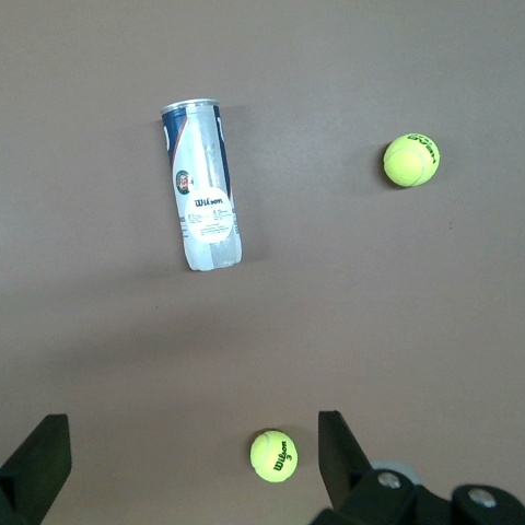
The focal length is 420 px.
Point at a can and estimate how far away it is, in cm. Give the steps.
Location: (201, 181)
Endpoints: (188, 101), (215, 268)
Size in the image = √((215 - 188)² + (268 - 101)²) = 169 px
Physical size ≈ 20.8 cm
Distance = focal length · physical size / size in the image = 420 · 20.8 / 169 = 51.7 cm
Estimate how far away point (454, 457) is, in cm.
64.3
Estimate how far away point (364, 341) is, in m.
0.619
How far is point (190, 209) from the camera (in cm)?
53.0
